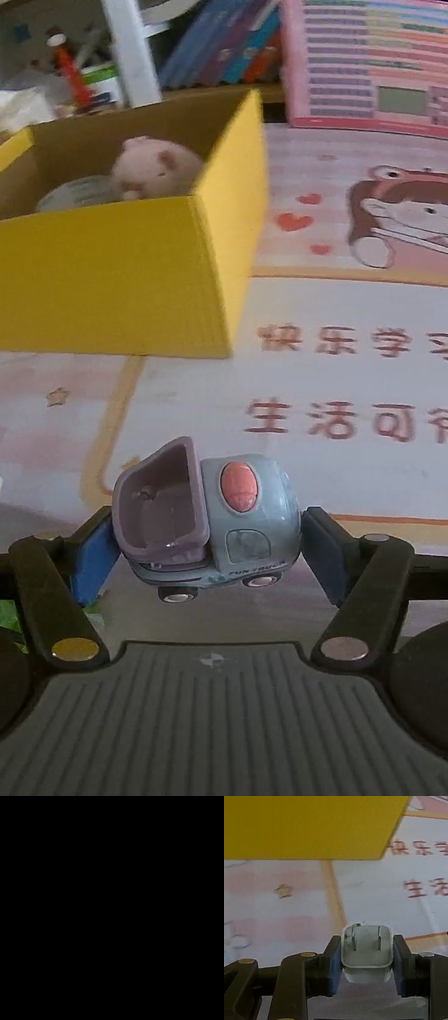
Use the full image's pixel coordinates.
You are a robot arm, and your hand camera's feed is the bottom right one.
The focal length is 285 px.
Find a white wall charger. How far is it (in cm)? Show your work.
Location: (367, 952)
Opposite edges: (366, 924), (366, 983)
Apparent size = 983 - 924 = 59 px
Physical size: about 2.9 cm
Depth = focal length * physical size / apparent size = 285 * 2.9 / 59 = 14.0 cm
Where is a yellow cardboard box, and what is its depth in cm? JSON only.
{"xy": [278, 809], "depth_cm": 23.3}
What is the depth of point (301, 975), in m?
0.085
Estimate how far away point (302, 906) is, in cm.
25.8
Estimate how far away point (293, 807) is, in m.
0.236
